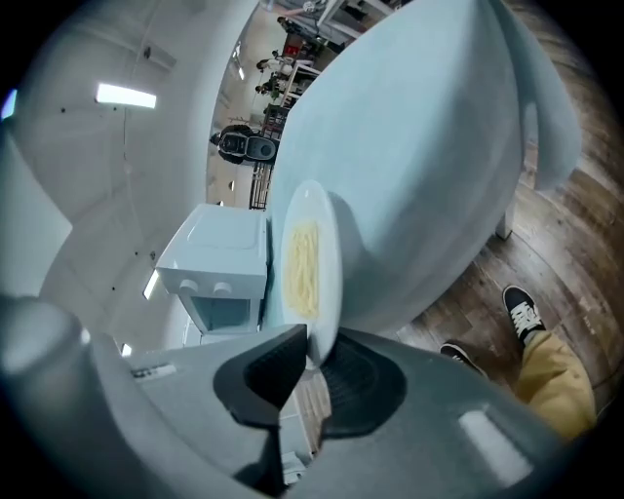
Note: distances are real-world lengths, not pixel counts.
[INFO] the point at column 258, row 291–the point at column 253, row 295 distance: 0.02 m
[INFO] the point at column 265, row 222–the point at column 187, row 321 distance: 4.09 m
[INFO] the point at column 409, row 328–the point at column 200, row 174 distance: 4.52 m
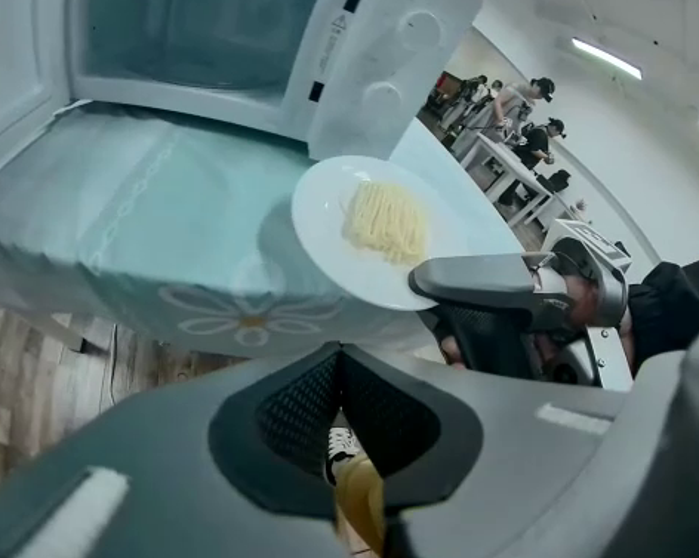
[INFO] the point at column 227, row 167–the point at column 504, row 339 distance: 0.29 m
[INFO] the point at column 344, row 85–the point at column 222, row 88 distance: 0.17 m
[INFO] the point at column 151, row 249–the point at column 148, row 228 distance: 0.02 m
